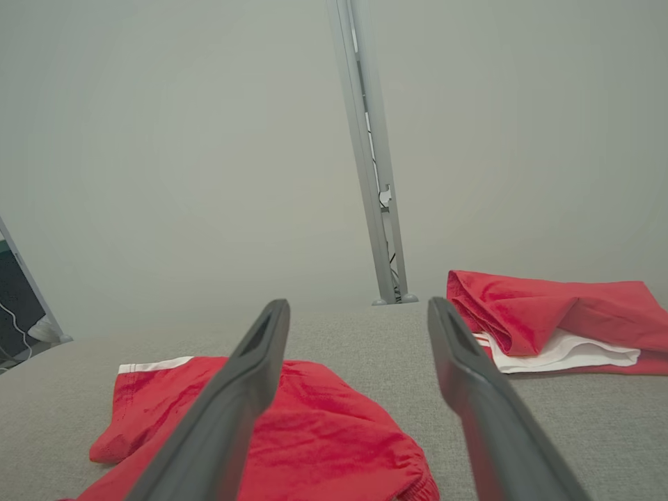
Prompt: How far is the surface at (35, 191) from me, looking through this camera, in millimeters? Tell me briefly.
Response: Estimated at 894 mm.

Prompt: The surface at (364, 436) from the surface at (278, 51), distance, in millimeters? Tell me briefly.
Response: ~708 mm

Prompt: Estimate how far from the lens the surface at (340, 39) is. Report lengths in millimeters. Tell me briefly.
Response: Looks like 669 mm.

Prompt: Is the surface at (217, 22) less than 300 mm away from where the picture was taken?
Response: nope

